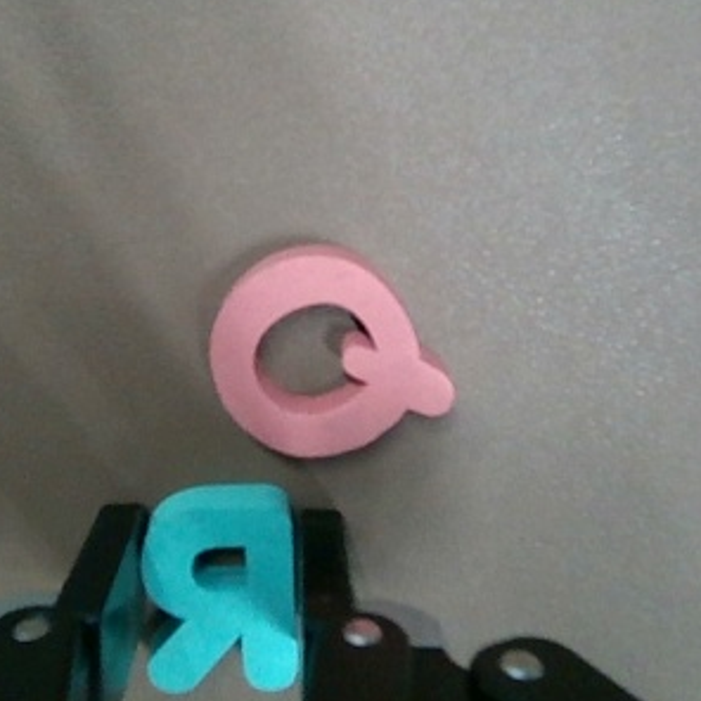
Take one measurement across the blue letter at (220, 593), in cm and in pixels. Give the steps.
Actual size ≈ 2.8 cm
Edge pixels: (214, 485), (224, 653)
Size in pixels = √((224 - 214)² + (653 - 485)²) = 168 px
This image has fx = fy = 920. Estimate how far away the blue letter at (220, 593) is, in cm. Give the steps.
Distance = focal length × actual size / size in pixels = 920 × 2.8 / 168 = 15.3 cm
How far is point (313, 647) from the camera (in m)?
0.118
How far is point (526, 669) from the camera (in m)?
0.108
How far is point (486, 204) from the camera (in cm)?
14.4
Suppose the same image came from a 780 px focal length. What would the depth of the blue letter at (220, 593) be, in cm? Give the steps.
Distance = focal length × actual size / size in pixels = 780 × 2.8 / 168 = 13.0 cm
